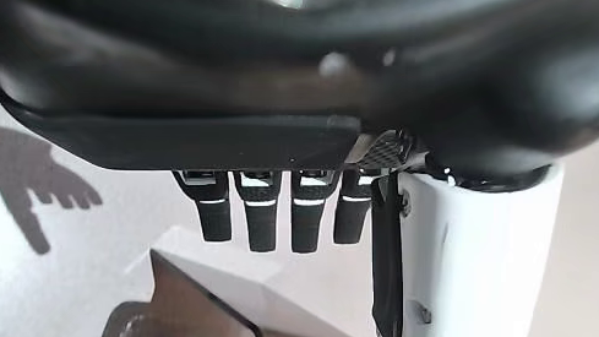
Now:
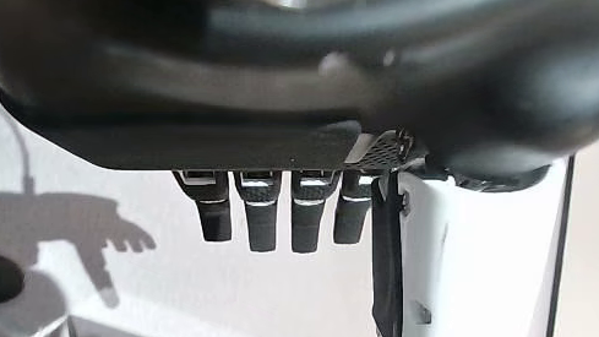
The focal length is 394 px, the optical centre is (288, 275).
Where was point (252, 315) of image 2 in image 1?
[316, 259]
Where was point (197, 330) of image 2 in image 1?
[279, 271]
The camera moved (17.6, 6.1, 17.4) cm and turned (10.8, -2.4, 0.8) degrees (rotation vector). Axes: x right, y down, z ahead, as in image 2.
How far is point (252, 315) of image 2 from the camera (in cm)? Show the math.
In image 1: (316, 259)
Lens distortion: small
Without the rotation = (316, 259) rotated by (-10.8, 2.4, -0.8) degrees = (333, 333)
Shift in x = 333 - 252 = 81 px
Pixels from centre = 333 - 288 = 45 px
Depth = (focal length · move right - pixels from centre · move ahead) / shift = (394 · 17.6 - 45 · 17.4) / 81 = (6934.4 - 783) / 81 = 6151.4 / 81 = 75.9 cm
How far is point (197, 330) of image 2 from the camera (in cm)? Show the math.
In image 1: (279, 271)
Lens distortion: small
Without the rotation = (279, 271) rotated by (-10.8, 2.4, -0.8) degrees = (296, 346)
Shift in x = 296 - 197 = 99 px
Pixels from centre = 296 - 288 = 8 px
Depth = (focal length · move right - pixels from centre · move ahead) / shift = (394 · 17.6 - 8 · 17.4) / 99 = (6934.4 - 139.2) / 99 = 6795.2 / 99 = 68.6 cm
